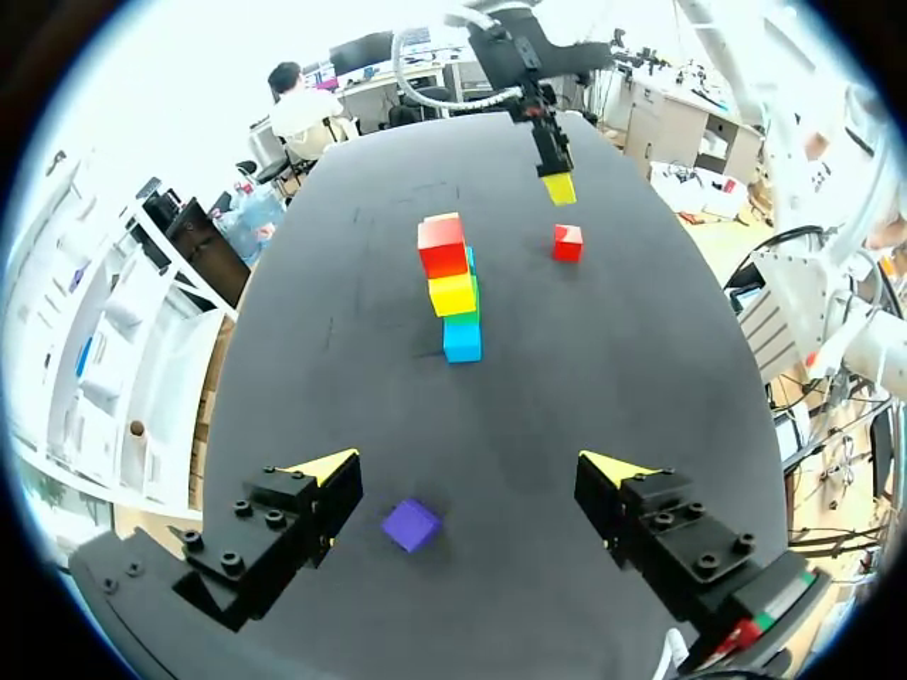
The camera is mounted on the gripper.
**Question:** So how far away from us is the red cube at (569, 237) in this picture? (Unit: inches)
**Answer:** 11.9 in

**Question:** What distance separates the purple cube at (411, 524) from the camera? (Unit: inches)
**Answer:** 7.3 in

**Question:** Estimate the distance from the camera to the yellow cube at (451, 293). (Unit: inches)
**Answer:** 8.3 in

**Question:** The purple cube at (411, 524) is how far from the red cube at (569, 237)? (Unit: inches)
**Answer:** 12.5 in

**Question:** How much jaw opening does the yellow cube at (451, 293) require? (Unit: inches)
**Answer:** 1.2 in

